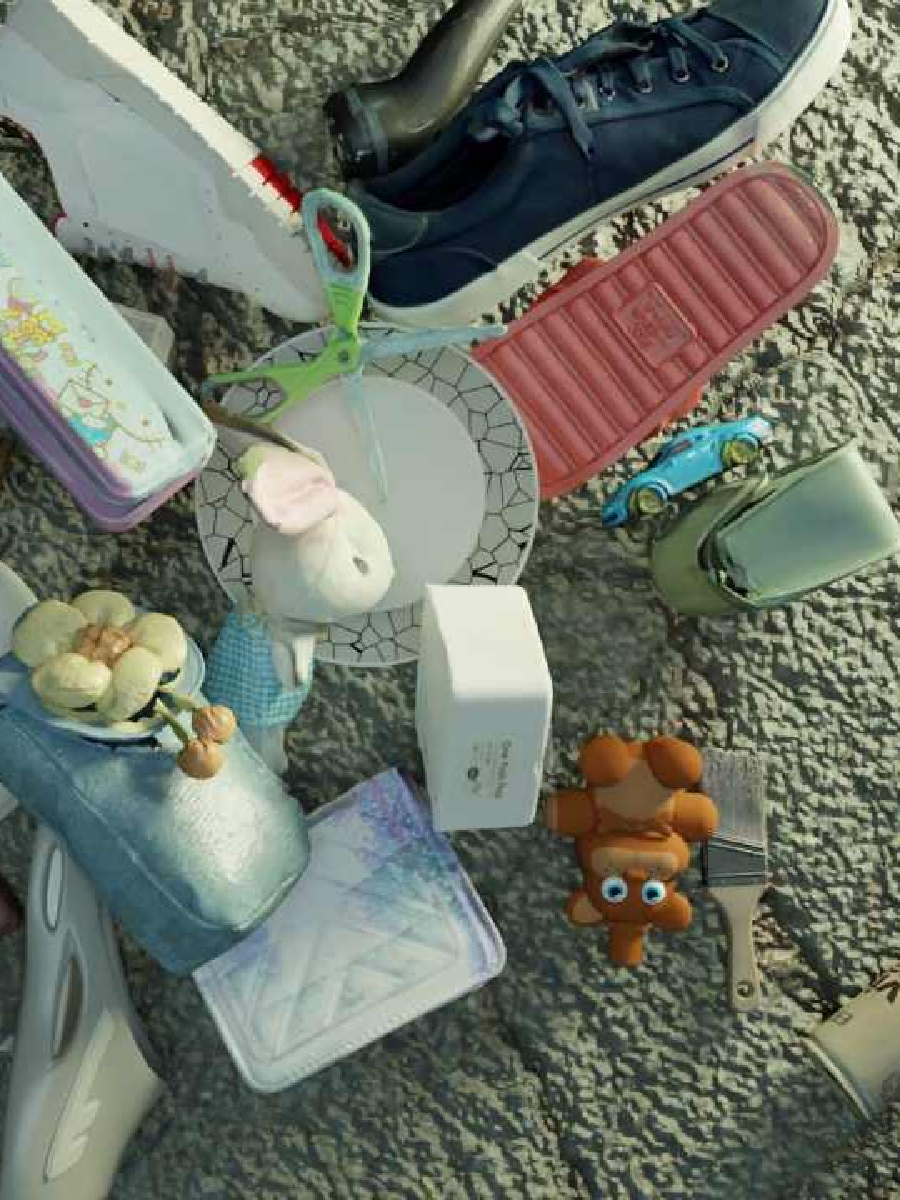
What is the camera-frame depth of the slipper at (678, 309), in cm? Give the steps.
Edges: (522, 419), (828, 199)
True span parallel to the image plane ~ 20.8 cm
Span in the image = sqrt((828 - 522)**2 + (419 - 199)**2) = 377 px
Focal length ~ 1530 px
Depth = focal length * true span / span in the image = 1530 * 20.8 / 377 = 84.4 cm
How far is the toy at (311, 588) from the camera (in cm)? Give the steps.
Edges: (271, 427), (276, 774)
True span parallel to the image plane ~ 18.4 cm
Span in the image = sqrt((276 - 271)**2 + (774 - 427)**2) = 347 px
Depth = focal length * true span / span in the image = 1530 * 18.4 / 347 = 81.1 cm
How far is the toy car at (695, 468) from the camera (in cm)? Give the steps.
Edges: (600, 511), (769, 421)
True span parallel to the image plane ~ 10.6 cm
Span in the image = sqrt((769 - 600)**2 + (511 - 421)**2) = 191 px
Depth = focal length * true span / span in the image = 1530 * 10.6 / 191 = 84.9 cm
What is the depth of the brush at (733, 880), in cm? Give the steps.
Edges: (735, 751), (740, 1012)
True span parallel to the image plane ~ 14.8 cm
Span in the image = sqrt((740 - 735)**2 + (1012 - 751)**2) = 261 px
Depth = focal length * true span / span in the image = 1530 * 14.8 / 261 = 86.8 cm
